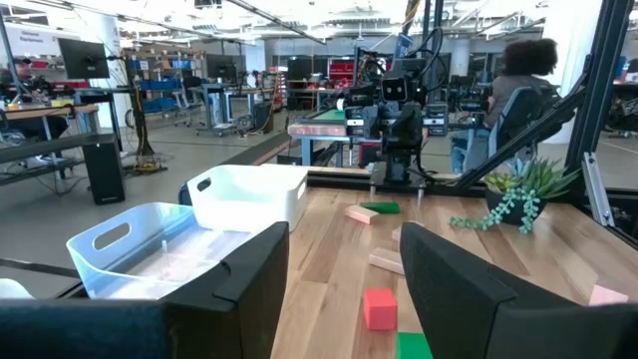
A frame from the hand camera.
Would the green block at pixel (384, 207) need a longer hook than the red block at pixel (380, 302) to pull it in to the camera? yes
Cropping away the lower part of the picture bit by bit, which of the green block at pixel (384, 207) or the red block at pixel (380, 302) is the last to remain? the green block
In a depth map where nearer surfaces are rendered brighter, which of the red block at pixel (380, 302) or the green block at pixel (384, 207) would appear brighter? the red block
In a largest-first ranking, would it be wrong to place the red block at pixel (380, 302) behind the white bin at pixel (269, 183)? no
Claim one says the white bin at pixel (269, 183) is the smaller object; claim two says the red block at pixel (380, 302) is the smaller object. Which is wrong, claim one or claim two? claim one
